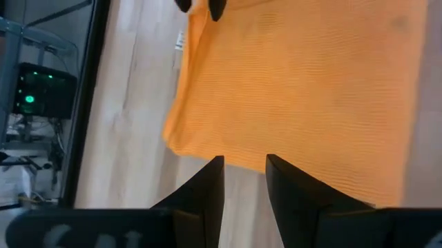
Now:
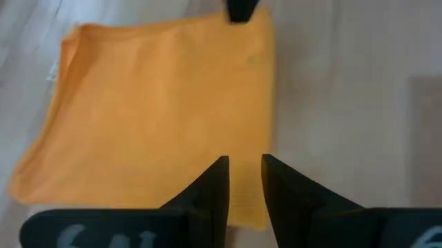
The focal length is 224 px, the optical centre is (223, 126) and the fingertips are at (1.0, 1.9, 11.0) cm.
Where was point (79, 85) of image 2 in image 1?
[204, 52]
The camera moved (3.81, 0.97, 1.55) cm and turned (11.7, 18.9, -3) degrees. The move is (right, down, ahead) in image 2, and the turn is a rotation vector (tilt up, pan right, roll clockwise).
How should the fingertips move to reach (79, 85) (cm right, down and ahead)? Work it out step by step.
In image 1: (204, 52)
Lens distortion: small
With the camera's turn undone = (204, 52) rotated by (-11.7, -18.9, 3) degrees = (130, 94)
Parallax in x = 130 - 79 = 51 px
Pixels from centre = 130 - 223 = -93 px
Depth = (focal length * move right - pixels from centre * move ahead) / parallax = (224 * 3.81 - (-93) * 1.55) / 51 = (853.44 - (-144.15)) / 51 = 997.59 / 51 = 19.6 cm
Right of the camera ~ -12.8 cm
Down from the camera ~ -3.6 cm
Offset = (right, down, depth) - fingertips = (-12.8, -3.6, 19.6) - (1.0, 1.9, 11.0) = (-13.8, -5.5, 8.6) cm
Would closing now pinch that exact spot? no
